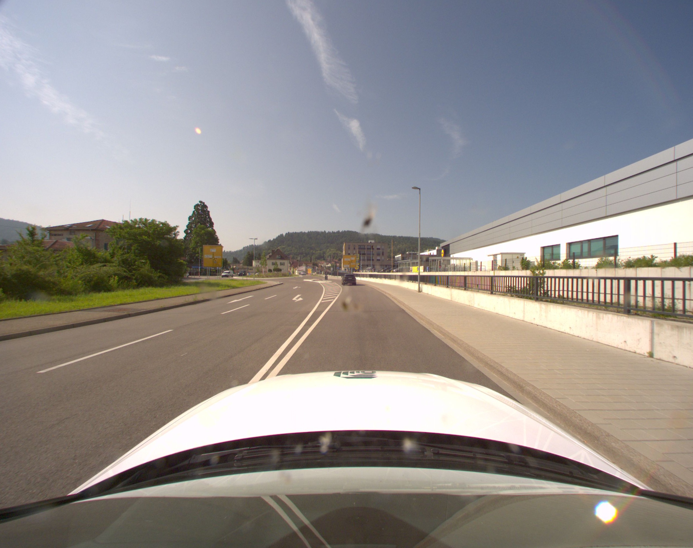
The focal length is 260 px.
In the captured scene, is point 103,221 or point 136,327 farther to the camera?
point 103,221

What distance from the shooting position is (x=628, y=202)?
1714cm

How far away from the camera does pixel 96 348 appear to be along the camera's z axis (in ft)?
18.1

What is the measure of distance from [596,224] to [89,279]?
35.5 metres

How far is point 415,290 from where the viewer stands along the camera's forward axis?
22357 mm

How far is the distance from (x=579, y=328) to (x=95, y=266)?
2898 centimetres

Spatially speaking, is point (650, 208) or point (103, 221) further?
point (103, 221)

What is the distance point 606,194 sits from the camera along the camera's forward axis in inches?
742

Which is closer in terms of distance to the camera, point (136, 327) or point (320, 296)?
point (136, 327)

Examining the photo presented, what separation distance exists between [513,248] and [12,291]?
39534mm

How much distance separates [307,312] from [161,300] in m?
9.79

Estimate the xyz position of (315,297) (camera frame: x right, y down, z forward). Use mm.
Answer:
(-2382, 1656, 17138)

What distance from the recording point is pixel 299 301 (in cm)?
1512

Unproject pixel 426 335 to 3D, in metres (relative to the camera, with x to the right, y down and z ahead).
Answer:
(1.90, 1.60, 6.61)

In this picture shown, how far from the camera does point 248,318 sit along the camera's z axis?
9.31 metres

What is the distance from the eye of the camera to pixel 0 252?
14.2m

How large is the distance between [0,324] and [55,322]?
1109mm

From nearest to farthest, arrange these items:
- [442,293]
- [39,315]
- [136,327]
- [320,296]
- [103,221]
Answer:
[136,327] → [39,315] → [442,293] → [320,296] → [103,221]

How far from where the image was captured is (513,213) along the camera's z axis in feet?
100

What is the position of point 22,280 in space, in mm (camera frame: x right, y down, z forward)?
(-14555, 352, 11468)

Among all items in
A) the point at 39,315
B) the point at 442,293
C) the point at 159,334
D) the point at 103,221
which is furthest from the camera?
the point at 103,221

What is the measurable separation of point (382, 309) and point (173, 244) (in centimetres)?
2634

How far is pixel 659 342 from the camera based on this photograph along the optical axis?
4.19 meters
